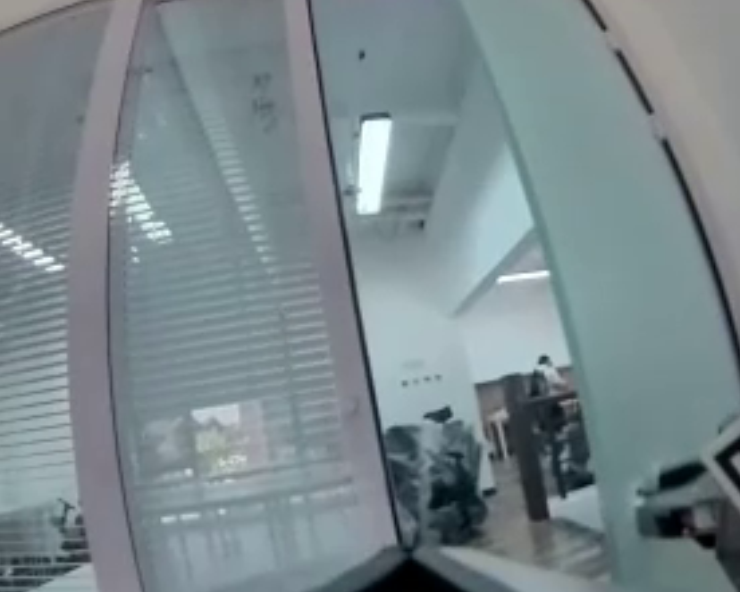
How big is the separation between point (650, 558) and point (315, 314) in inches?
30.93

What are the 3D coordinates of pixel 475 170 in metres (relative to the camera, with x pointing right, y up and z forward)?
(0.807, 0.988, 3.054)

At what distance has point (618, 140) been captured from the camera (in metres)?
0.872

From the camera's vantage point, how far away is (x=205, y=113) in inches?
30.16

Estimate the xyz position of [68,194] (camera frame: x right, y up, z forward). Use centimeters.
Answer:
(-58.0, 21.2, 68.9)

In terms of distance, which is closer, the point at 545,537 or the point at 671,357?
the point at 671,357

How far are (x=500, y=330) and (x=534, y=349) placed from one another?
0.440 meters

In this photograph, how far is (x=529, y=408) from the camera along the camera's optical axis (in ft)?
10.739

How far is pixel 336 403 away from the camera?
615 millimetres

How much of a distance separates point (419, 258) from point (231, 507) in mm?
3863

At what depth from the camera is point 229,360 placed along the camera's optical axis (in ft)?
2.043

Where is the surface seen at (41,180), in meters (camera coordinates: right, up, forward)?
(-0.658, 0.251, 0.696)

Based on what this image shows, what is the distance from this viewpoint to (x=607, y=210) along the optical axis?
80.3 cm

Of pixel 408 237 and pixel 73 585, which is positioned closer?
pixel 73 585

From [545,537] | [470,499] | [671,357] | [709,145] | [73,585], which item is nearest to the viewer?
[73,585]

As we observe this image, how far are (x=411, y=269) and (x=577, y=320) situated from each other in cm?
350.8

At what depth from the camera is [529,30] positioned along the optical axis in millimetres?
965

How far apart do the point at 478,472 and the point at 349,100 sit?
10.153 feet

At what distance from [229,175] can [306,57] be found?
0.330m

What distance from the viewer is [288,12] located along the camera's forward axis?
0.871 m

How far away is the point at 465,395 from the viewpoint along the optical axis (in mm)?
3827

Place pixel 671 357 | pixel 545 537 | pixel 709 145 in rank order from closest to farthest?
1. pixel 671 357
2. pixel 709 145
3. pixel 545 537
